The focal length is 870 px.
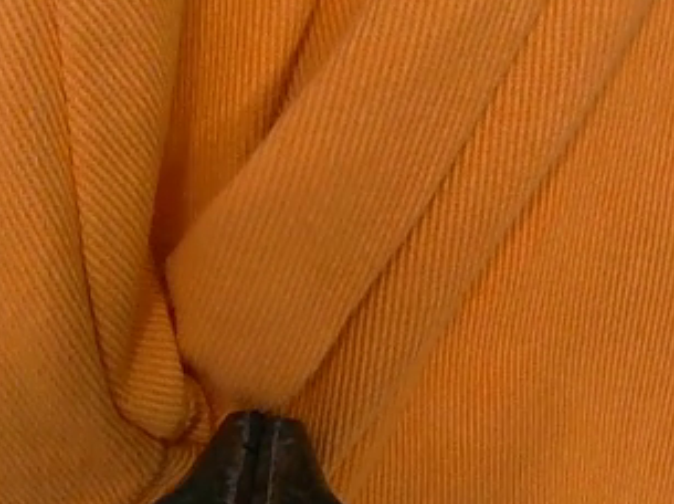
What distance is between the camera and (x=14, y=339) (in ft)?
0.420

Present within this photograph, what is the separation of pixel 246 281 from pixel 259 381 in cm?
1.7

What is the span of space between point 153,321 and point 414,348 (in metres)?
0.045

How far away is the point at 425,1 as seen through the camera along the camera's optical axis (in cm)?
13.3

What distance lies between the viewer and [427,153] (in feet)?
0.456

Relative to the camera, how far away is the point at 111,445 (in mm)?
141

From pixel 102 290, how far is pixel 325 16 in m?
0.056

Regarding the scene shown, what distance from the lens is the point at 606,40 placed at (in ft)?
0.477

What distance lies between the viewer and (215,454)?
0.120m

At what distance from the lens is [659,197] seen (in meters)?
0.159

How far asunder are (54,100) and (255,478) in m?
0.060

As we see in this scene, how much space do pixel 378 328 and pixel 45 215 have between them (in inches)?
2.26

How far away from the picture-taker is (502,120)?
144 mm

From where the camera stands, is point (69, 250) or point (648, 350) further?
point (648, 350)

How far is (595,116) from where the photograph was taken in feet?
0.507

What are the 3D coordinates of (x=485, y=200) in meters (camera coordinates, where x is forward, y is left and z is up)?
(0.147, -0.024, 0.008)

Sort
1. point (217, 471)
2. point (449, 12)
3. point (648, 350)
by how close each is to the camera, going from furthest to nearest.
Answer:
point (648, 350) → point (449, 12) → point (217, 471)

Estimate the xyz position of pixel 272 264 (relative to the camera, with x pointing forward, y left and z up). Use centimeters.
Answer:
(13.9, 1.0, -0.2)

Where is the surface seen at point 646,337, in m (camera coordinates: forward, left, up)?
(0.164, -0.058, -0.016)

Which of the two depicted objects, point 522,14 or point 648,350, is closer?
point 522,14

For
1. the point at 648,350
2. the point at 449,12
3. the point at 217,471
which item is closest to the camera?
the point at 217,471

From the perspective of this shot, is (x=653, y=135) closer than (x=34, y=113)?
No
